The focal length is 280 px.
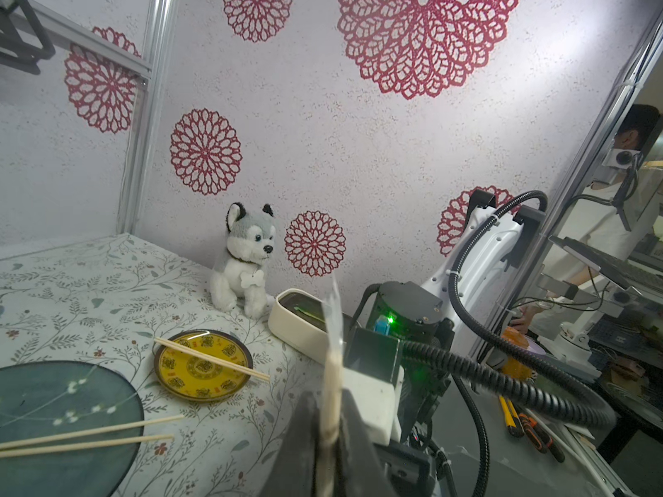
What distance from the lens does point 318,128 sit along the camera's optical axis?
27.16 inches

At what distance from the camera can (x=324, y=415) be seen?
0.237 feet

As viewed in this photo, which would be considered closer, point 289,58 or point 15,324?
point 15,324

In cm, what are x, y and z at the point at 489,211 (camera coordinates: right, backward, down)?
(21.9, -38.5, -4.9)

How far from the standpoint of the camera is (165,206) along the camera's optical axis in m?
0.795

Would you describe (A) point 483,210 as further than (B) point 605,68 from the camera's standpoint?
No

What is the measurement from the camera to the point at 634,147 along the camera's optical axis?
0.572 meters

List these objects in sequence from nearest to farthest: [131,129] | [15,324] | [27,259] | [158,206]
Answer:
1. [15,324]
2. [27,259]
3. [131,129]
4. [158,206]

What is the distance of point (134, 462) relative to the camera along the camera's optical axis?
31.3 cm

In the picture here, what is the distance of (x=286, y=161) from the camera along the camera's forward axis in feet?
2.356

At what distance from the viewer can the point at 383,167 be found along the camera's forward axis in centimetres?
68.4

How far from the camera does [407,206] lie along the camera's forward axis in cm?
69.5

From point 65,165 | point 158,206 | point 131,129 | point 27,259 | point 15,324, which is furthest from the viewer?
point 158,206

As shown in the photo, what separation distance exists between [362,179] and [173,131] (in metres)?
0.522

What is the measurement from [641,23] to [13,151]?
4.037ft

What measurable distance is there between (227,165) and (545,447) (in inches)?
37.29

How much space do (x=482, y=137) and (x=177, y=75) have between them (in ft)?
2.529

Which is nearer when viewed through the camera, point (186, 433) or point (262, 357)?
point (186, 433)

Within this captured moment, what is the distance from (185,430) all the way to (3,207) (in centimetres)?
53.6

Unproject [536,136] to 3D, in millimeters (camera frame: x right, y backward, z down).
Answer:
(462, -621, -237)

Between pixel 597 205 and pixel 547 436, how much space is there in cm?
48.1

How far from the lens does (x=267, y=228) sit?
0.598 meters

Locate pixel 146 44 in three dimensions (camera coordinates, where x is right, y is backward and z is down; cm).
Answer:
(-45.3, -67.8, -46.9)
